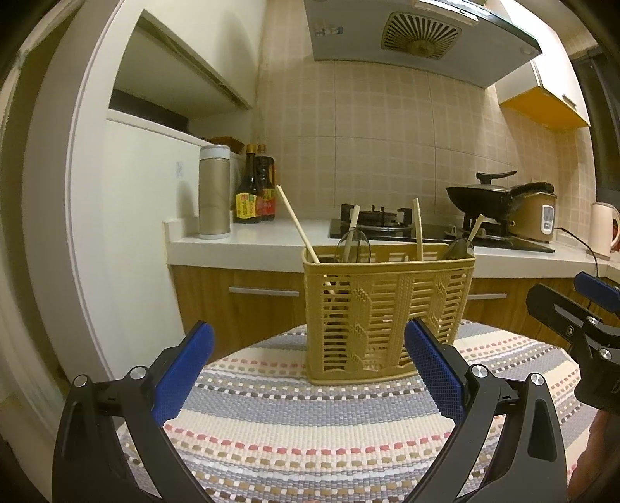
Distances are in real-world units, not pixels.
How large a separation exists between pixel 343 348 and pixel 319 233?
37.0cm

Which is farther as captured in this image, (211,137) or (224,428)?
(211,137)

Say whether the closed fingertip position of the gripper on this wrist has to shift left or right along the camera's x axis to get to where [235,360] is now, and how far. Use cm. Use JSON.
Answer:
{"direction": "left", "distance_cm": 9.8}

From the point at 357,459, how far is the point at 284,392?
113 millimetres

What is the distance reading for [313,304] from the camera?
219 millimetres

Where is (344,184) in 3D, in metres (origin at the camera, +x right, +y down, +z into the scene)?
(0.139, -0.304, 0.957)

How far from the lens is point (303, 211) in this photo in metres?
0.997

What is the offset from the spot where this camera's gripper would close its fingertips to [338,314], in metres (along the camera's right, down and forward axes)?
(0.027, 0.020, 0.089)

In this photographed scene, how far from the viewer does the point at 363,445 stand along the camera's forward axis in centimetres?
16.0

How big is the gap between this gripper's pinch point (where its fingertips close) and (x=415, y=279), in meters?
0.126

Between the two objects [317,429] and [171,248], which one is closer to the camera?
[317,429]

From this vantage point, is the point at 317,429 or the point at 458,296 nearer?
the point at 317,429

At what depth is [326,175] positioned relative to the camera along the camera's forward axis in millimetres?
956

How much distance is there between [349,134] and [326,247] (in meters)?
0.825

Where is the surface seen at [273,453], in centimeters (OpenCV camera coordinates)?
(-3.2, 17.1, 15.4)

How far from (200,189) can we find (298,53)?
0.914 meters

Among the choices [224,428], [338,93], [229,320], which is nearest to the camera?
[224,428]

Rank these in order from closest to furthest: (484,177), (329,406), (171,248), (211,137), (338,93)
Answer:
1. (329,406)
2. (171,248)
3. (484,177)
4. (338,93)
5. (211,137)

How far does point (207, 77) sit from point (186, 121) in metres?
0.438

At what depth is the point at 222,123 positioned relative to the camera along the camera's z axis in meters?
0.910

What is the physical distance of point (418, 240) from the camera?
265 mm

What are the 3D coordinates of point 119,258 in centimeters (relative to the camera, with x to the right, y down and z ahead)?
(-32.9, 0.2, 31.3)

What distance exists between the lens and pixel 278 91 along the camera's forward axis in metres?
0.881

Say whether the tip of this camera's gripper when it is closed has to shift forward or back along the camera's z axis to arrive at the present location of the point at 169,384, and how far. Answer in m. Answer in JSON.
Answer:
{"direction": "back", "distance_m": 0.067}

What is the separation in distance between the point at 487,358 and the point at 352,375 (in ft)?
0.656

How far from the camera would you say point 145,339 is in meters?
0.370

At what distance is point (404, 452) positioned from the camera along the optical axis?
0.476ft
